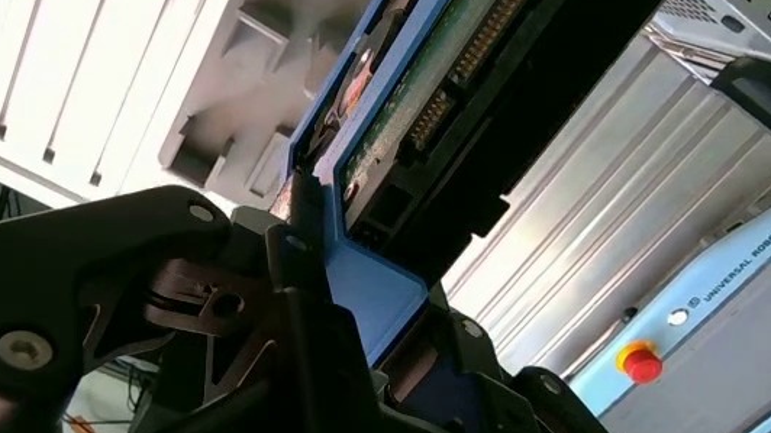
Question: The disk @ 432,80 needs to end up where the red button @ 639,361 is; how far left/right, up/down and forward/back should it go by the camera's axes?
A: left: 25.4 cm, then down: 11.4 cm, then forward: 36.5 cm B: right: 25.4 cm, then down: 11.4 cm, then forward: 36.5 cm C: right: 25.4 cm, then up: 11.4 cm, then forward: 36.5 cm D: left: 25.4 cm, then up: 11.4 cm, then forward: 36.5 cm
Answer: B

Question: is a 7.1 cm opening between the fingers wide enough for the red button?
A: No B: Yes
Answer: B

